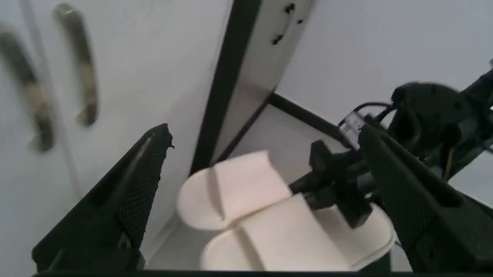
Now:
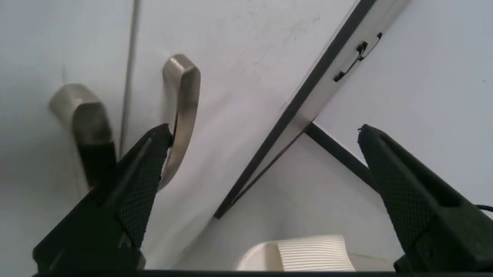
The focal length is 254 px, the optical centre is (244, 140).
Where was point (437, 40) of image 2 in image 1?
out of view
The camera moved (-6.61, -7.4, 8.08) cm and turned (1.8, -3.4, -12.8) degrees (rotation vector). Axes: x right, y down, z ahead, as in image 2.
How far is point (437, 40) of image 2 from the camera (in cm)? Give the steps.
Match in image 1: out of view, so can't triangulate
Depth by eye: about 88.5 cm
